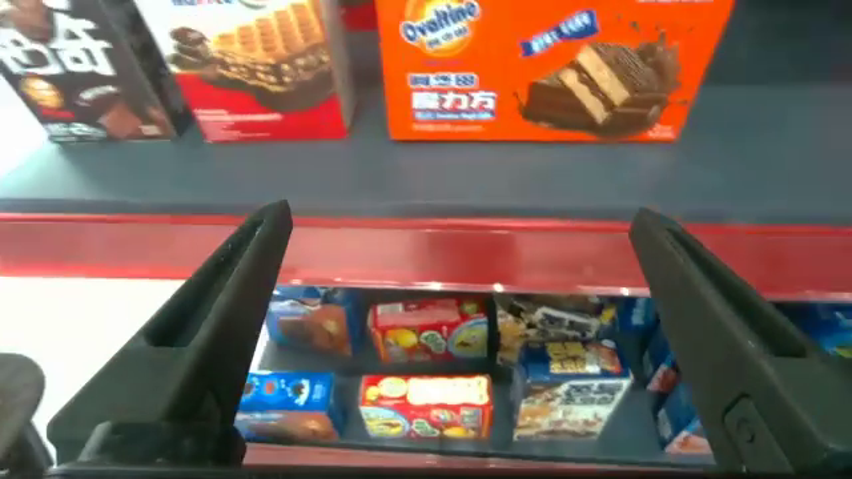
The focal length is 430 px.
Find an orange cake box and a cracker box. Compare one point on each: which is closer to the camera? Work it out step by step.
Orange cake box: pixel (546, 71), depth ≈ 23.7 cm
Cracker box: pixel (416, 406), depth ≈ 49.8 cm
Comparison: 23.7 < 49.8
Closer: orange cake box
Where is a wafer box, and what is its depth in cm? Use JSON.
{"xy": [84, 71], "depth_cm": 26.3}
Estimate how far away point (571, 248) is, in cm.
22.7
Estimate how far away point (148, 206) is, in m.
0.247
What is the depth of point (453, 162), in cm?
25.8
